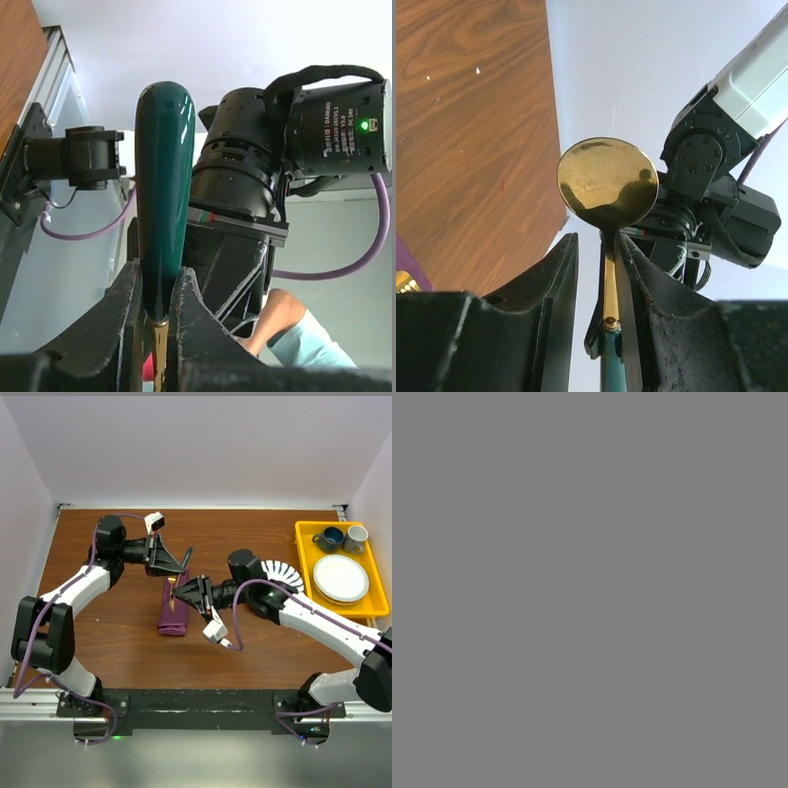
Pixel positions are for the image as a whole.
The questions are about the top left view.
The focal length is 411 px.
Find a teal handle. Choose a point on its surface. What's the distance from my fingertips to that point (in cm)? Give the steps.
Where the fingertips would meet: pixel (159, 269), depth ≈ 14.8 cm
Teal handle: pixel (162, 188), depth ≈ 10.8 cm
Ahead = object depth - fingertip depth = 10.8 - 14.8 = -4.0 cm
Right of the fingertips ≈ 0.3 cm
Down from the fingertips ≈ -2.8 cm
Distance = √(ahead² + right² + down²) = √((-4.0)² + 0.3² + (-2.8)²) = 4.9 cm
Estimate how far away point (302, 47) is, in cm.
78.7
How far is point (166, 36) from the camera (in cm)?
77.1
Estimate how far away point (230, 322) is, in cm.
22.9
